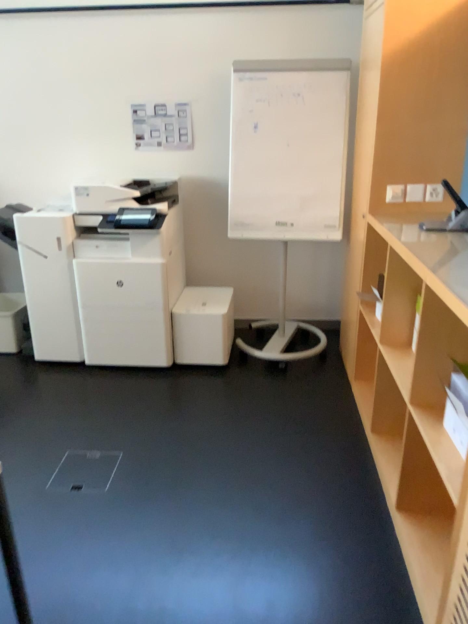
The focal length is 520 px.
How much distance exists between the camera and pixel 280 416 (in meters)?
2.89

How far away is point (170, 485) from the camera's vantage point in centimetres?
235

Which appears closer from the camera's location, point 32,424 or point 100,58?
point 32,424

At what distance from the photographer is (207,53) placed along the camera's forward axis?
11.1 feet

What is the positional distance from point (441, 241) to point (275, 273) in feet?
5.77

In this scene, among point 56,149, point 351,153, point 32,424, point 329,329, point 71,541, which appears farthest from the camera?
point 329,329

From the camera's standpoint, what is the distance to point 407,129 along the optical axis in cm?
252

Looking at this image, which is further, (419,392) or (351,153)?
(351,153)

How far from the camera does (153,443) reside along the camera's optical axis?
2648mm

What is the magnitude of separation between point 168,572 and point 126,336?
1.64 meters

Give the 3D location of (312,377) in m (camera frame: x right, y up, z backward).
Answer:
(0.52, -0.47, -3.37)

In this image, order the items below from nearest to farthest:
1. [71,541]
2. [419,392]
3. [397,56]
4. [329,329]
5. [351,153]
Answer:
1. [419,392]
2. [71,541]
3. [397,56]
4. [351,153]
5. [329,329]

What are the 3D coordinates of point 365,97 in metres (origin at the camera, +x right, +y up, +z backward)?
(0.74, 1.16, -2.89)

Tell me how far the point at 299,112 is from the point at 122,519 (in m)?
2.45

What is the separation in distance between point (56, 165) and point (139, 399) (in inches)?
71.4

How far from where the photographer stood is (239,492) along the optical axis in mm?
2295

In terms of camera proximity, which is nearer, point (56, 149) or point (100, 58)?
point (100, 58)

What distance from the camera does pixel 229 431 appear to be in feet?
9.03

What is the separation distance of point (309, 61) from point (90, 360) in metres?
2.38

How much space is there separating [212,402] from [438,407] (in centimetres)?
152

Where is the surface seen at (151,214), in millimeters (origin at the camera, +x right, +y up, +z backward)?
(-488, 540, -3078)

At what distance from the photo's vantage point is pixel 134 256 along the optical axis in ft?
10.1

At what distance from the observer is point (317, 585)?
184 cm
